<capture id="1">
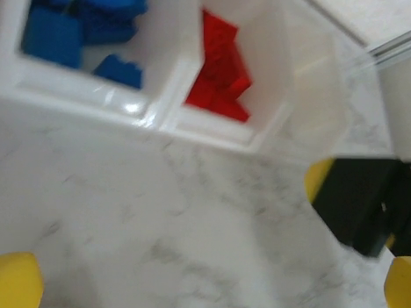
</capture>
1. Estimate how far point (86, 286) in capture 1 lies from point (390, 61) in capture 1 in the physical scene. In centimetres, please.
81.0 centimeters
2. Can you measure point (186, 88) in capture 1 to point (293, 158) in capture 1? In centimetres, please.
18.0 centimeters
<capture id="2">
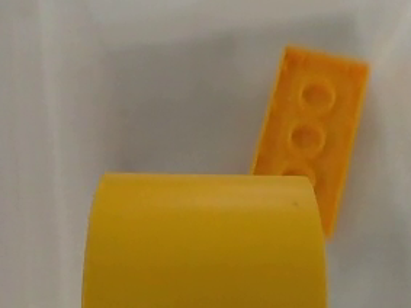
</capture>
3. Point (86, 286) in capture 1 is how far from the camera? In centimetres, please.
24.2 centimeters
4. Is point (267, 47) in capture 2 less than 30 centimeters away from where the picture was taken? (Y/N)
Y
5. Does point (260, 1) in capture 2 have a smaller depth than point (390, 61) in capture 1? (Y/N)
Y
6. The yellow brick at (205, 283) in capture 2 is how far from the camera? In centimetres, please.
7.3 centimeters
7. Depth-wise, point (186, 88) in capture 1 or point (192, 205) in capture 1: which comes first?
point (186, 88) in capture 1
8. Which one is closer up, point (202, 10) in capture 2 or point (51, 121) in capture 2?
point (51, 121) in capture 2
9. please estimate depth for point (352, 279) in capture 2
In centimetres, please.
19.7 centimeters
